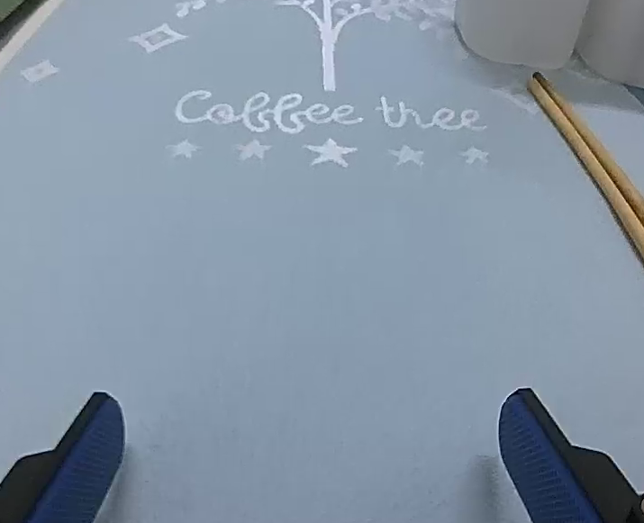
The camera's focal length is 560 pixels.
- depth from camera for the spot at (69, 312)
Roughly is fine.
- The camera is 15cm from the spot at (69, 312).
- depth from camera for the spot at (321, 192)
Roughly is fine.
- The camera is 20cm from the spot at (321, 192).
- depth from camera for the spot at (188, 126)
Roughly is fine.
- The camera is 22cm from the spot at (188, 126).
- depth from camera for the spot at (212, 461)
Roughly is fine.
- The camera is 13cm from the spot at (212, 461).
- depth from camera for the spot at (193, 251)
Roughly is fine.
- The camera is 17cm from the spot at (193, 251).
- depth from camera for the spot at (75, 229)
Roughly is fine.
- The camera is 18cm from the spot at (75, 229).
